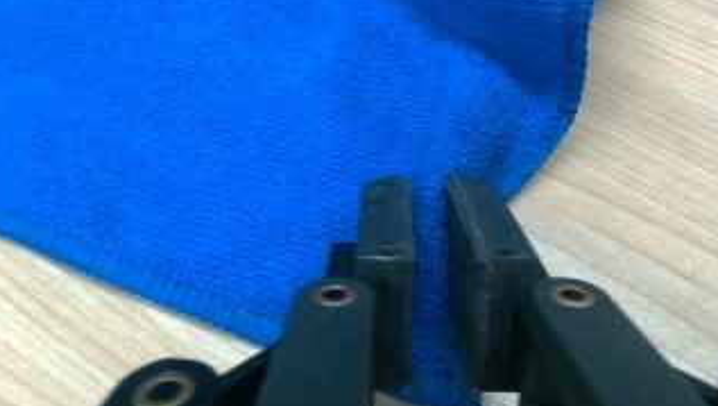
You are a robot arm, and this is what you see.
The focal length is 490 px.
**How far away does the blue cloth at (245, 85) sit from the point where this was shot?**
12.6 cm

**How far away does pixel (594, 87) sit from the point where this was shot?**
13.1 cm

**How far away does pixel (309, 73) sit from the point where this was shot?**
12.7 cm

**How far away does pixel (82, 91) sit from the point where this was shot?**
12.8 cm

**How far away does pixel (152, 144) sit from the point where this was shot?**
11.7 cm

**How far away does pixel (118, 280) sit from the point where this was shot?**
10.3 cm

